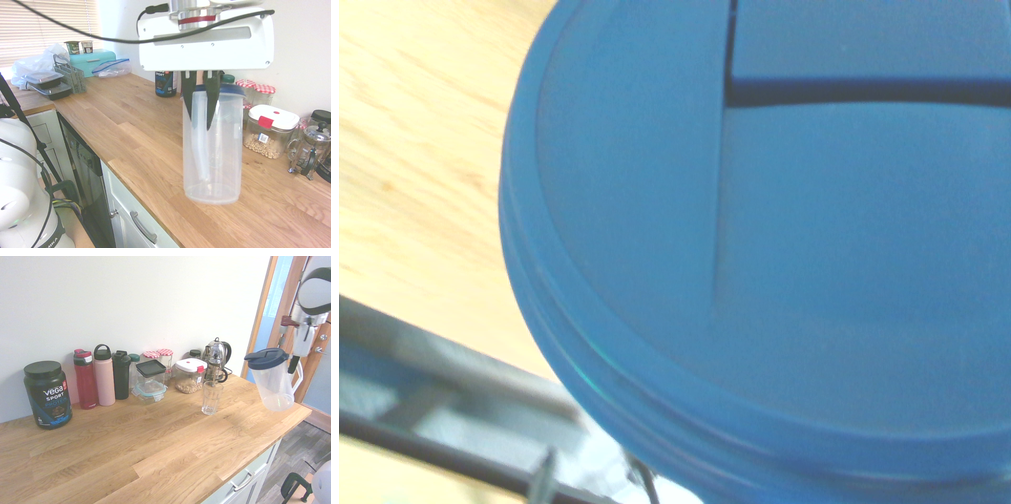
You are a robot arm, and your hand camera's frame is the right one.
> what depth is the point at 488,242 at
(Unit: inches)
Around 15.4in
